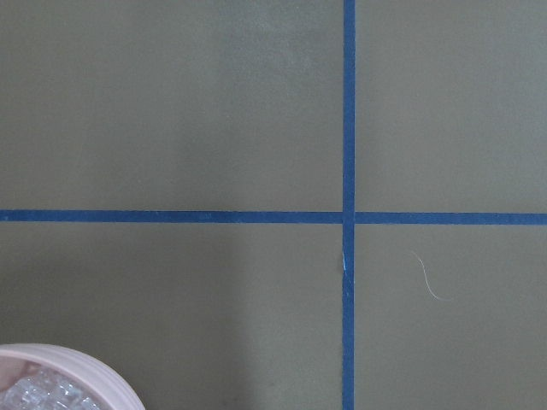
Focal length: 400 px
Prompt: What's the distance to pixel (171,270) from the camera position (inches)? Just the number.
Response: 13.1

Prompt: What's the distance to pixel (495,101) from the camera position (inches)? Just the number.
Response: 13.4

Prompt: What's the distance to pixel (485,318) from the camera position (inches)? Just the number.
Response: 13.1

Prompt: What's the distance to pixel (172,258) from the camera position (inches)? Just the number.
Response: 13.1

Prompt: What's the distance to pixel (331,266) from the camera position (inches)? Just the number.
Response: 13.1

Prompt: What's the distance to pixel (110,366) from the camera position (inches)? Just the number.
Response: 12.9

